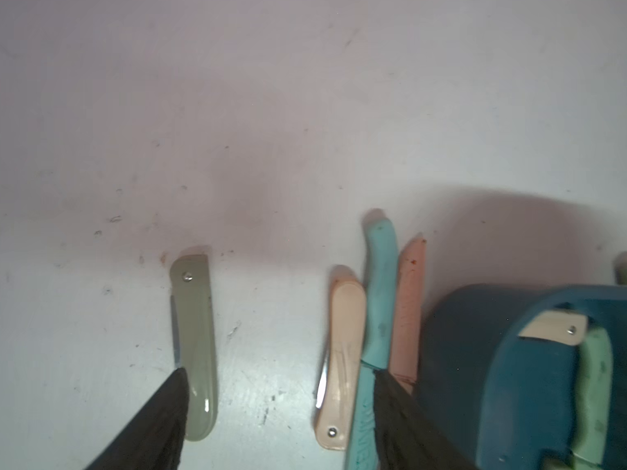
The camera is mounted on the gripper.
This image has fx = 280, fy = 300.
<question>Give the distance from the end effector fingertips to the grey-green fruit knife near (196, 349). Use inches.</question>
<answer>roughly 3 in</answer>
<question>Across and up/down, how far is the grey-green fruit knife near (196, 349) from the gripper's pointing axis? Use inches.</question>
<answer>left: 2 in, down: 2 in</answer>
